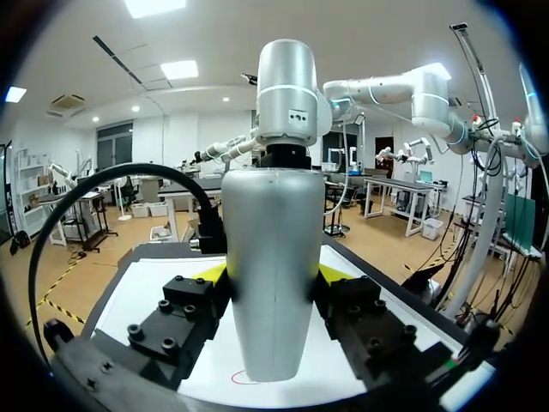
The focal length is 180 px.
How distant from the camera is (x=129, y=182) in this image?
10.518 ft

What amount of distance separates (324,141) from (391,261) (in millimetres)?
4567

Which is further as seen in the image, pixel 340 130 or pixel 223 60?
pixel 340 130

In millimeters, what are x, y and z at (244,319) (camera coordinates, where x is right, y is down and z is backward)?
(-18, 71, -91)

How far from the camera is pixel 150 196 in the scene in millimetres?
3234

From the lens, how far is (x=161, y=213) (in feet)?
10.121

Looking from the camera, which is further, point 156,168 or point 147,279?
point 147,279

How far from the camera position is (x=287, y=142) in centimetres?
24.2

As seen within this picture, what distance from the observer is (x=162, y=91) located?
2.658m

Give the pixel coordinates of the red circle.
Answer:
(244,378)

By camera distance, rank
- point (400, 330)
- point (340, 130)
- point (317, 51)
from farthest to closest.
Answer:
point (340, 130)
point (317, 51)
point (400, 330)

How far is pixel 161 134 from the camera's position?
13.570 ft

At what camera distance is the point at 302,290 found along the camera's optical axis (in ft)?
0.291

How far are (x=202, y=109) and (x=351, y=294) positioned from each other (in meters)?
5.347

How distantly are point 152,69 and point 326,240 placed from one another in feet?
10.981

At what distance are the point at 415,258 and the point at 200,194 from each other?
241.4cm

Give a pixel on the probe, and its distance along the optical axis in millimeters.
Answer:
[274, 257], 82 millimeters

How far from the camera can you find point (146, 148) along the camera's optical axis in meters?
4.061

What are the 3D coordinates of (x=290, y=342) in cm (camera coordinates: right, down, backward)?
(1.0, 9.1, -9.0)
